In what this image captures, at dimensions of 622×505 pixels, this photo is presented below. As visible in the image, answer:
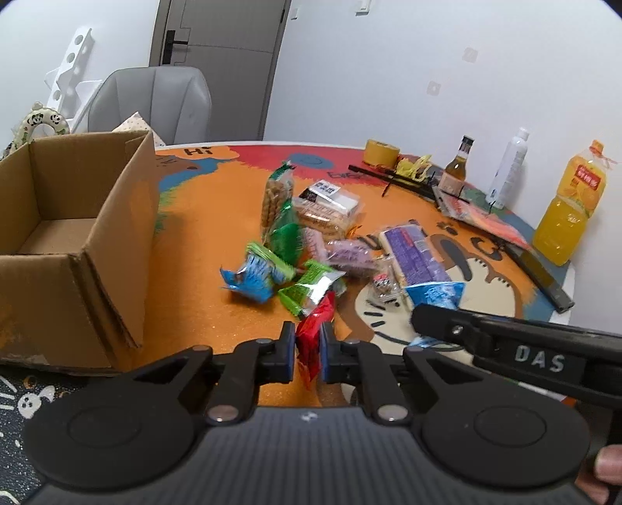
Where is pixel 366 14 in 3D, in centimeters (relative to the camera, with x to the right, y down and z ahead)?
(27.2, -113.7, 96.1)

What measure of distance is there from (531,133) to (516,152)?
151 millimetres

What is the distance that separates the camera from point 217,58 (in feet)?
4.89

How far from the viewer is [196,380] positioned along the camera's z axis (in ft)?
0.25

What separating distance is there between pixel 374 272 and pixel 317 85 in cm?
148.1

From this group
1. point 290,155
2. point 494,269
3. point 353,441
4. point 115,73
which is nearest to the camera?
point 353,441

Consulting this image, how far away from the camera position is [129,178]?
15.7 cm

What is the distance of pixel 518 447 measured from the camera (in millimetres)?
38

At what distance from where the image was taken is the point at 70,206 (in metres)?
0.23

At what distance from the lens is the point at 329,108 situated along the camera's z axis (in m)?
1.34

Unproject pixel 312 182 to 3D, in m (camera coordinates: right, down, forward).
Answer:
(0.007, -0.125, 0.459)

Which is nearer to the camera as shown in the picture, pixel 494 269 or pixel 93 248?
pixel 93 248

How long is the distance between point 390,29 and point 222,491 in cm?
136.9

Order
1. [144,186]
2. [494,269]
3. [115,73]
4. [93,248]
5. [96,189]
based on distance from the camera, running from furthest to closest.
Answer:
1. [115,73]
2. [494,269]
3. [96,189]
4. [144,186]
5. [93,248]

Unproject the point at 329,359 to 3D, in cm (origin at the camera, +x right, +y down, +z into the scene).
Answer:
(0.8, 3.7, 10.2)

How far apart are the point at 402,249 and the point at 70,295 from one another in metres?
0.28

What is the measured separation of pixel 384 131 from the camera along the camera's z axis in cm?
108.2

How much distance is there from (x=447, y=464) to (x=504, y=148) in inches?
36.76

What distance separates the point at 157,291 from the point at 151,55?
1845mm

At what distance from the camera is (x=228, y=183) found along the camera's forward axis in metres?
0.39

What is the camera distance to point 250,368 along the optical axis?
8.2 centimetres

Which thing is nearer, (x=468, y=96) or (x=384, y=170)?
(x=384, y=170)
